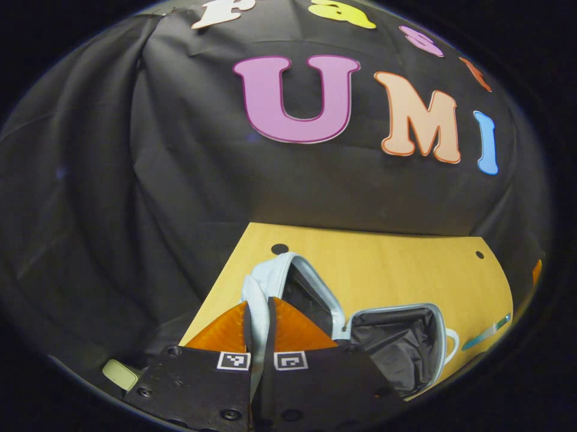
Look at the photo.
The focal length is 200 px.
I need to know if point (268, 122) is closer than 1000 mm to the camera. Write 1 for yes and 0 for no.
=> 1
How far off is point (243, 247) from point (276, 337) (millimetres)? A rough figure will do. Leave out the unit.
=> 501
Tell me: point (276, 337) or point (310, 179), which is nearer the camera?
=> point (276, 337)
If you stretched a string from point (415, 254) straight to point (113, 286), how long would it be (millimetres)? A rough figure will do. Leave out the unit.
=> 1093
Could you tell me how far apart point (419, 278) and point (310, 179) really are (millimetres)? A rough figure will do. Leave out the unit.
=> 463
